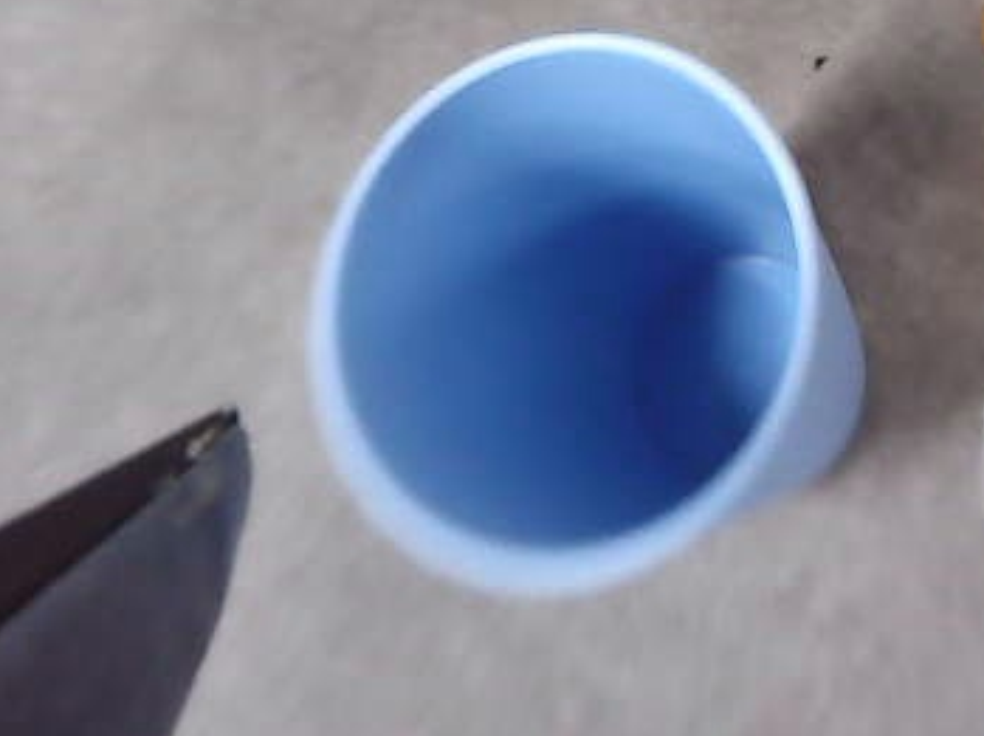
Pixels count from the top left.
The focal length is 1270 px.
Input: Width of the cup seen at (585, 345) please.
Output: 0.083 m
